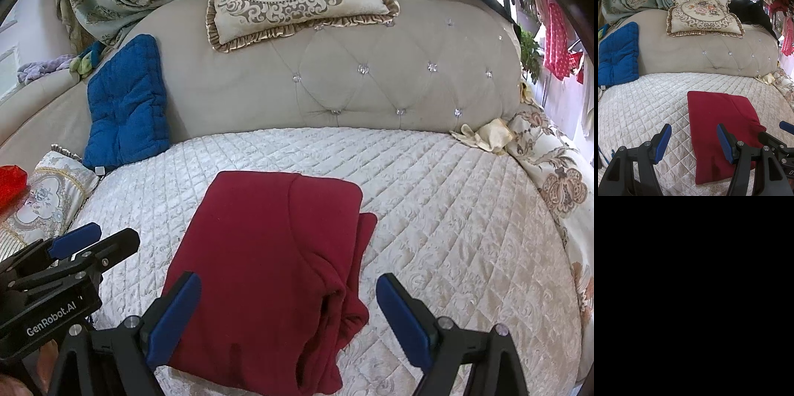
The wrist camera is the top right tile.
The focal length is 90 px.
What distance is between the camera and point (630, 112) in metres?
0.311

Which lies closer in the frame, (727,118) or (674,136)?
(727,118)

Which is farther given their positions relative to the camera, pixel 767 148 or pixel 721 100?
pixel 721 100

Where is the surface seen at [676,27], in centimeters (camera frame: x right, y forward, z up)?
(-11.1, 41.9, 41.6)

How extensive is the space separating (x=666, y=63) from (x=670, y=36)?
180 millimetres

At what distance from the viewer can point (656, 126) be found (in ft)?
0.899

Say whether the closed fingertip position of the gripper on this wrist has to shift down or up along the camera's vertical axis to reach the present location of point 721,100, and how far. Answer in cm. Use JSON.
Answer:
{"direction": "up", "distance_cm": 3.2}

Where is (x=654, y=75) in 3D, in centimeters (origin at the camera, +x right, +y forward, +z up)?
(-26.9, 55.1, 14.5)

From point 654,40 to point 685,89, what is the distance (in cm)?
40.6

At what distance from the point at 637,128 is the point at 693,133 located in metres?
0.208

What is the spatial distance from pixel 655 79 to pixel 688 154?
45.6cm

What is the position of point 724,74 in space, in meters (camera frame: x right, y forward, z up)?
(0.188, 0.578, 0.154)

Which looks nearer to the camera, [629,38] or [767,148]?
[767,148]

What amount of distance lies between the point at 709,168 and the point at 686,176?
7.2 cm

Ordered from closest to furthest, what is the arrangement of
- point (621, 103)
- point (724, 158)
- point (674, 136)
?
point (724, 158) < point (674, 136) < point (621, 103)

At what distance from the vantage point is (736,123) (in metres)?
0.201

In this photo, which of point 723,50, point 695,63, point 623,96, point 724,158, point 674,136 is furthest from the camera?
point 695,63

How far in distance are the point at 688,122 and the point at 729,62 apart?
1.461 ft

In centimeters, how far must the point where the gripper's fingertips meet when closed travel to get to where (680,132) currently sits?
14.4

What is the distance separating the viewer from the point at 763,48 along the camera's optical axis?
1.461 feet

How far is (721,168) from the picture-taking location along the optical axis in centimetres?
13.2

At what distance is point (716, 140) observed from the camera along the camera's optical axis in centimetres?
17.6

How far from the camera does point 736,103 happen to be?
25.0 cm

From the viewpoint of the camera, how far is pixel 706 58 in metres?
0.524

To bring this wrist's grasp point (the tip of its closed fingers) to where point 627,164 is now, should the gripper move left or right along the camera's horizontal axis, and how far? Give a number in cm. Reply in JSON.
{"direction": "left", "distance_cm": 5.0}

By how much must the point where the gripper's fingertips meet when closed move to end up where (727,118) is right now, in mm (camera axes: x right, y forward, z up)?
(78, 86, -10)

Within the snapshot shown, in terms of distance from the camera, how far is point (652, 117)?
0.304 m
